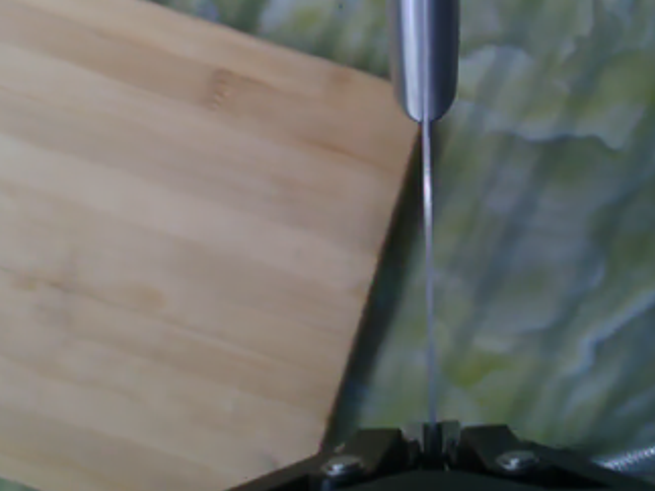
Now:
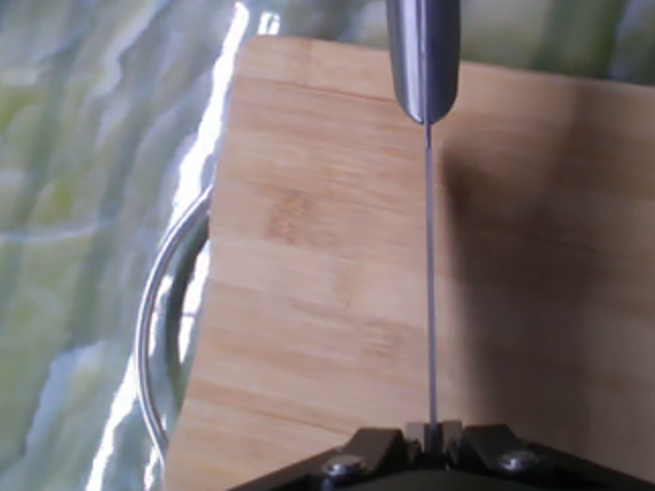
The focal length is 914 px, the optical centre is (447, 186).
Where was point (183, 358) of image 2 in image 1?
out of view
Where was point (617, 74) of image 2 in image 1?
out of view
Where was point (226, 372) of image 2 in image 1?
out of view
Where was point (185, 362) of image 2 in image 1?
out of view
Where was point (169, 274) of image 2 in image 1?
out of view
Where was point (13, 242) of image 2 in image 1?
out of view
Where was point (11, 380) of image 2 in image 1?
out of view
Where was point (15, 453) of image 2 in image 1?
out of view
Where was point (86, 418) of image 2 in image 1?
out of view
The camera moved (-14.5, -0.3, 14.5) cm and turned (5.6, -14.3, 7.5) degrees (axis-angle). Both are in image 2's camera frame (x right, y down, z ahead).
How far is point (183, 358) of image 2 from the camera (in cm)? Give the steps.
In image 1: out of view, so can't triangulate
Depth by eye ≈ 37.8 cm
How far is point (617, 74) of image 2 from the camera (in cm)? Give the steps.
In image 1: out of view, so can't triangulate
Depth by eye ≈ 33.4 cm
